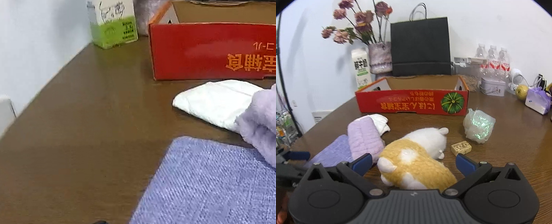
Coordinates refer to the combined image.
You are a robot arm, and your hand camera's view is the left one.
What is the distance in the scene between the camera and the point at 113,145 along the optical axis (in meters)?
0.239

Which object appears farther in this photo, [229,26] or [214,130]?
[229,26]

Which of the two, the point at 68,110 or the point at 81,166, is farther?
the point at 68,110

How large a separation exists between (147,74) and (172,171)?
20.6cm

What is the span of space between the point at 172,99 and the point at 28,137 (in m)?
0.157

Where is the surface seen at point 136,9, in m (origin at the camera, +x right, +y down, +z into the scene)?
(-0.010, -0.207, 0.541)

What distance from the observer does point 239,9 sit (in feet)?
1.556

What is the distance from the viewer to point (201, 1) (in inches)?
19.16

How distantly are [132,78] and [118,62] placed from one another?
83 mm

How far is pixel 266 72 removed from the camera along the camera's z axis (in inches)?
11.99

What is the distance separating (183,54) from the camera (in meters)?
0.315

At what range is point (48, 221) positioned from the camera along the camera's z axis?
175mm

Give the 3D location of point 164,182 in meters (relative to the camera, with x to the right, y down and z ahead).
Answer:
(0.017, 0.045, 0.176)

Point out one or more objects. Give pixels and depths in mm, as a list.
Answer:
- woven cloth (214, 216): 147 mm

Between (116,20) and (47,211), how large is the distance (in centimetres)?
39.3

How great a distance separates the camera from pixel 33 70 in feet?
2.495

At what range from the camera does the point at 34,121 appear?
0.309 metres

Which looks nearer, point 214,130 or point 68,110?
point 214,130
